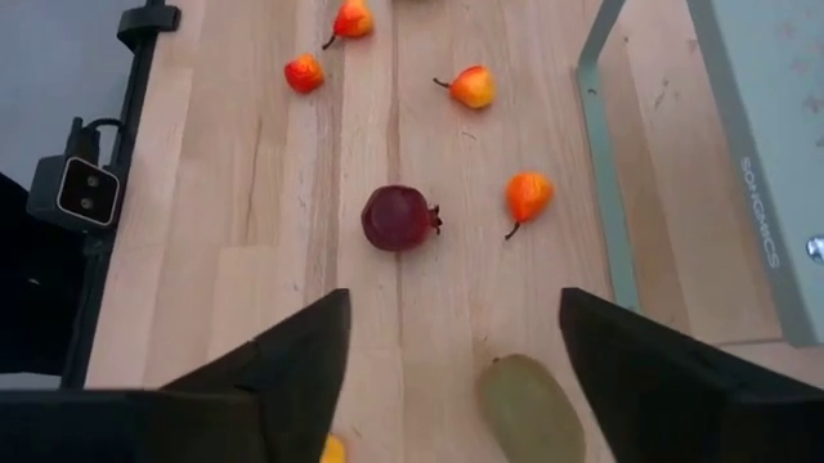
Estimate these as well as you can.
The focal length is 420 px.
Question: Between the dark-red ball near [399, 219] and the brown kiwi near [533, 422], which is nearer the lens?
Answer: The closer one is the brown kiwi.

Question: From this photo, how wide is the dark-red ball near [399, 219]? Report lengths in m. Round it.
Answer: I'd put it at 0.05 meters.

Question: Estimate the real-world distance between the dark-red ball near [399, 219] and the brown kiwi near [533, 422]. Report lengths in m. Round it.
Answer: Approximately 0.14 meters.

